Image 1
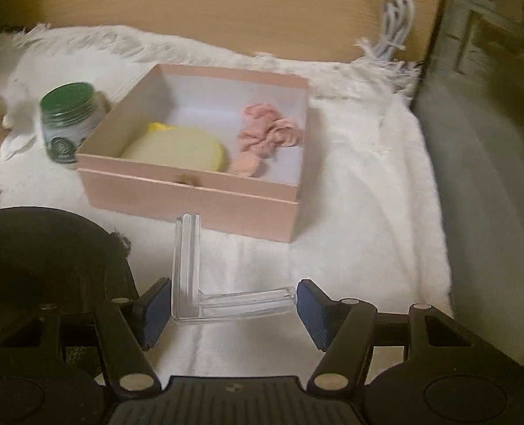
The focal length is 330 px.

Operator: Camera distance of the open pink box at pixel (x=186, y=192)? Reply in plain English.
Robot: I'd estimate 0.255 m.
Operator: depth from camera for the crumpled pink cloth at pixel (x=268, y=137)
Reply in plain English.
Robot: 0.363 m.
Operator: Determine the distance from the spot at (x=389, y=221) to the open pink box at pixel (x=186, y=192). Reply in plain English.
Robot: Approximately 0.198 m.
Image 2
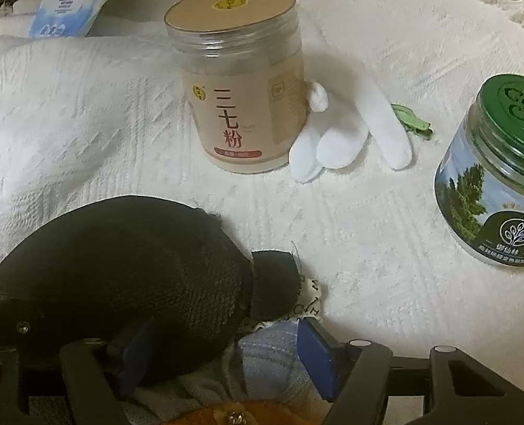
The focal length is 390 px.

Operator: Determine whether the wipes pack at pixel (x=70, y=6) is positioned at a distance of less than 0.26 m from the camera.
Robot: no
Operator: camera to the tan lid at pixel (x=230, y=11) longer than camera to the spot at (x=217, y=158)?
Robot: no
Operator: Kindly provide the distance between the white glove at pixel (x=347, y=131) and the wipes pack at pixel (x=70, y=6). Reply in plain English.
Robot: approx 0.327 m
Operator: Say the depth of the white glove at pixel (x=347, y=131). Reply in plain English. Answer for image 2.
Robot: 0.248 m or so.
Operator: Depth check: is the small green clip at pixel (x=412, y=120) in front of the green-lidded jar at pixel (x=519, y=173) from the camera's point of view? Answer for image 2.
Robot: no
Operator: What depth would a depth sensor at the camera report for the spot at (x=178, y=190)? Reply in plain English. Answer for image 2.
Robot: 0.245 m from the camera.
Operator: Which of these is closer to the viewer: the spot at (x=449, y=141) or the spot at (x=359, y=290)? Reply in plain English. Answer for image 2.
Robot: The spot at (x=359, y=290) is closer.
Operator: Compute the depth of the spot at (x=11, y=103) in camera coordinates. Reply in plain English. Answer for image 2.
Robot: Depth: 0.289 m.
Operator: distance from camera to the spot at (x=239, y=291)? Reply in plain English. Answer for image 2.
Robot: About 0.177 m.
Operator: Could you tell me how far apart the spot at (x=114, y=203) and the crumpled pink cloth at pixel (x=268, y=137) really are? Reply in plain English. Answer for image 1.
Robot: They're about 0.181 m apart.
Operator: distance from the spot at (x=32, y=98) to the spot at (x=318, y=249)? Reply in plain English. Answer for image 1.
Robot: Best guess: 0.464 m.
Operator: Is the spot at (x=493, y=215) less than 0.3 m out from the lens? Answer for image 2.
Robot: yes
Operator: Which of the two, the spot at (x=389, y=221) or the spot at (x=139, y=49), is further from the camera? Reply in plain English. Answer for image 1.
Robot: The spot at (x=139, y=49) is the farther one.
